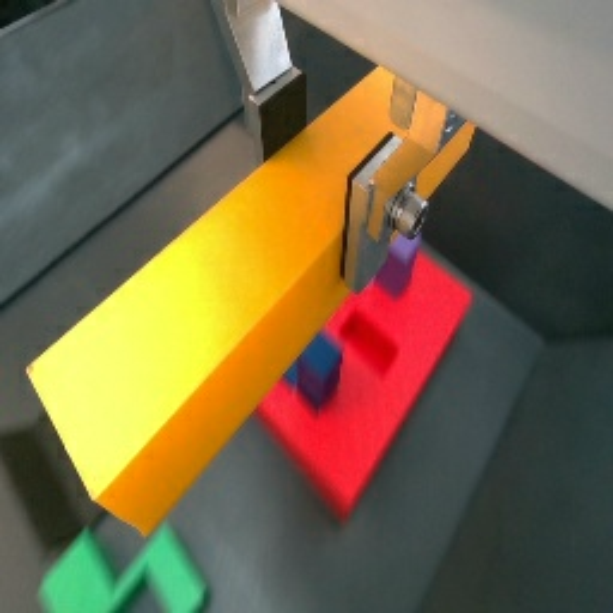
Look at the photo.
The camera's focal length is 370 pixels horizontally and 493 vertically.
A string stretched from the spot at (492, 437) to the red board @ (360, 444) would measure 167 millimeters.
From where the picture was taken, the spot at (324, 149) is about 154 millimeters away.
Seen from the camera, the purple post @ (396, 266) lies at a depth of 391 millimeters.
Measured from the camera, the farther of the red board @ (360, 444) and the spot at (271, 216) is the red board @ (360, 444).
